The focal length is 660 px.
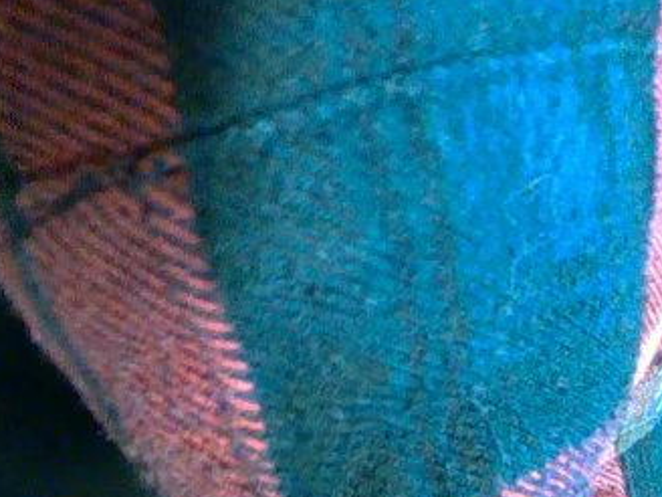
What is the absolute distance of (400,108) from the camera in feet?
0.171

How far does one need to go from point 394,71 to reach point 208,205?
0.058 feet

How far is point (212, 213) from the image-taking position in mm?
52

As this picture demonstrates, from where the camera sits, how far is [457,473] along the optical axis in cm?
5.6

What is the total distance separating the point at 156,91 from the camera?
0.052 m

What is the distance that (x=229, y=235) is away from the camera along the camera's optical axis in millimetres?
53

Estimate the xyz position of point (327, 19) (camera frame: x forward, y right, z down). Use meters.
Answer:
(0.050, 0.000, -0.017)

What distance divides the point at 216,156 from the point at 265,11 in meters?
0.011

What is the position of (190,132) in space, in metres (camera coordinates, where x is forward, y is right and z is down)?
(0.052, -0.010, -0.009)

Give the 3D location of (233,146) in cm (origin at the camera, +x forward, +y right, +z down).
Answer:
(5.2, -0.7, -0.8)

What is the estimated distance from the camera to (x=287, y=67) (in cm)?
5.1

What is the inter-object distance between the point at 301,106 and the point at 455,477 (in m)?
0.034

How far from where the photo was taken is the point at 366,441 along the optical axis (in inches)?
2.18

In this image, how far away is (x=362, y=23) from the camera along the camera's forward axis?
0.167 ft

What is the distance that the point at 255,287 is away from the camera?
53 mm
